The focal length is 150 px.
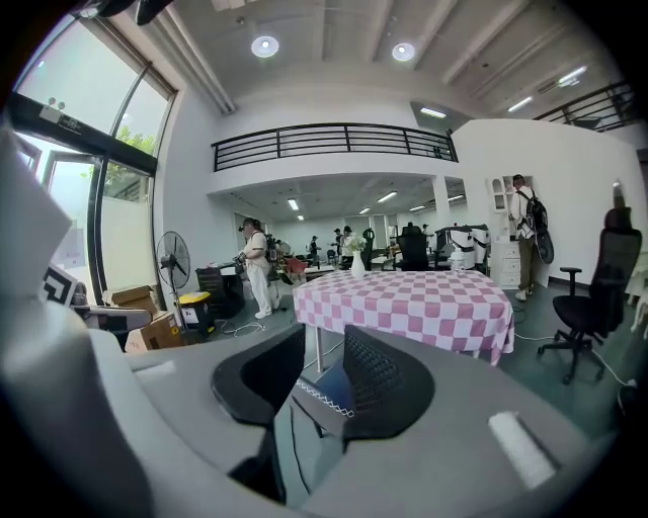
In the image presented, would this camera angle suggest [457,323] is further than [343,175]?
No

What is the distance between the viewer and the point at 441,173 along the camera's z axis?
113.19 inches

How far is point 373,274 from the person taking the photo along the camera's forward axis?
115.4 cm

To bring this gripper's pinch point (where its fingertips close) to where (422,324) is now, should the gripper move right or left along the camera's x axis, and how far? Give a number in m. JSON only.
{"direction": "right", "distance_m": 0.442}

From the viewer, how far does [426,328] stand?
1.811 feet

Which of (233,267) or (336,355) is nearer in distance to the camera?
(336,355)

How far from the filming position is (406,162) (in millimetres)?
2823

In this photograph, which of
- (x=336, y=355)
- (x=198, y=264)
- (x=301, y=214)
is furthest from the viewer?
(x=301, y=214)

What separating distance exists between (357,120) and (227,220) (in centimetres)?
411.1

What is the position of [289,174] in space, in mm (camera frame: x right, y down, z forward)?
(-664, -1559, 2759)

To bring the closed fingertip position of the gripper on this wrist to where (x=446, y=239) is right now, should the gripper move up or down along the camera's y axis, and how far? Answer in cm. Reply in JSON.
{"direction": "up", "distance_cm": 34.6}

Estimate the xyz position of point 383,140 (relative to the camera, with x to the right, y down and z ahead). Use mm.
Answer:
(1411, -2672, 2954)

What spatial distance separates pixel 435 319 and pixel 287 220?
251.18 inches

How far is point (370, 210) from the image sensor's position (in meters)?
6.151

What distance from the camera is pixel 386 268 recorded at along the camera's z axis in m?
3.277

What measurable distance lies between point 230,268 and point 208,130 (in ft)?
11.256

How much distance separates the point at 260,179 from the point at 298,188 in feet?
4.213

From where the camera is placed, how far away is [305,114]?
284.5 centimetres

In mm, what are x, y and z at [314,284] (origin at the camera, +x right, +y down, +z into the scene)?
(-62, 220, 1072)

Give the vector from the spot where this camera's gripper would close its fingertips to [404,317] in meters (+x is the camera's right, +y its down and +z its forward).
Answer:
(0.373, 0.232, 0.503)

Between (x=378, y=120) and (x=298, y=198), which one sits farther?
(x=298, y=198)

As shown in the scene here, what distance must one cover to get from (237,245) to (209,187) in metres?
1.749

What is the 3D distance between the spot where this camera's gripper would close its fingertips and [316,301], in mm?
855

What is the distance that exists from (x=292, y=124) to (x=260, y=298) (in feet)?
12.200

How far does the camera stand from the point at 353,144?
2.944 meters

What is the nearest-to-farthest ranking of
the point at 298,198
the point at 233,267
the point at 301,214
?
1. the point at 233,267
2. the point at 298,198
3. the point at 301,214

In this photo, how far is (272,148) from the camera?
2879mm
